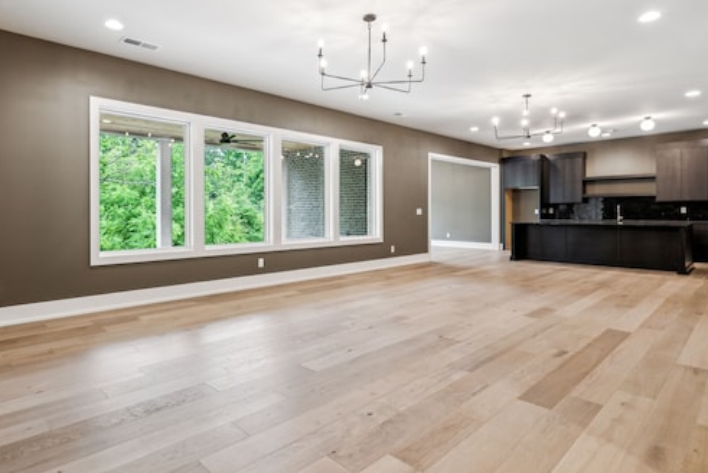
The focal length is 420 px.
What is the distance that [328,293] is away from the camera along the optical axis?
539 cm

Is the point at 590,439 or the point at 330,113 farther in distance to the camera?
the point at 330,113

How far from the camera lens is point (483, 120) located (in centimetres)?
794

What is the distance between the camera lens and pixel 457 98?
21.0ft

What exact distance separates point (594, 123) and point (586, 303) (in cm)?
497

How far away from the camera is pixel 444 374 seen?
2.80m

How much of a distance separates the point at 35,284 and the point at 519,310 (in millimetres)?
4948

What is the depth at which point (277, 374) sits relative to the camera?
108 inches

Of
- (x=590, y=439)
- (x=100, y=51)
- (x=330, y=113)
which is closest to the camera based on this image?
(x=590, y=439)

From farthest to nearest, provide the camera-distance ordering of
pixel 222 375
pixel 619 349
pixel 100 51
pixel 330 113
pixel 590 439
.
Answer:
pixel 330 113 → pixel 100 51 → pixel 619 349 → pixel 222 375 → pixel 590 439

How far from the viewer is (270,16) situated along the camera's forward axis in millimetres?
3575

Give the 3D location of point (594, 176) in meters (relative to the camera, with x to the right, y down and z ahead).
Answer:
(5.66, -1.45, 10.25)

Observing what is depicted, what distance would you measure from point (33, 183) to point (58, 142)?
0.49 meters

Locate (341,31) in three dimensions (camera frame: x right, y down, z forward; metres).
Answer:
(-0.14, -1.99, 3.92)

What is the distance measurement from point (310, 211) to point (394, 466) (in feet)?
17.6

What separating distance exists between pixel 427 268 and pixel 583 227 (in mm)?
3182

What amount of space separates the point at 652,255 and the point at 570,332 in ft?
16.6

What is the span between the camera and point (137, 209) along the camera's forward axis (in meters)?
4.83

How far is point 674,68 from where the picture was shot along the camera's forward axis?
5.24 metres

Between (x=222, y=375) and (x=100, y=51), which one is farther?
(x=100, y=51)

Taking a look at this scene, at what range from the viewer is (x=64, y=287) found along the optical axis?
413 centimetres

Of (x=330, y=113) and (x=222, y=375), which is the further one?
(x=330, y=113)

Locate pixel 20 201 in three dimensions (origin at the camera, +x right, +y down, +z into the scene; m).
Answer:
(-3.28, -0.35, 3.84)
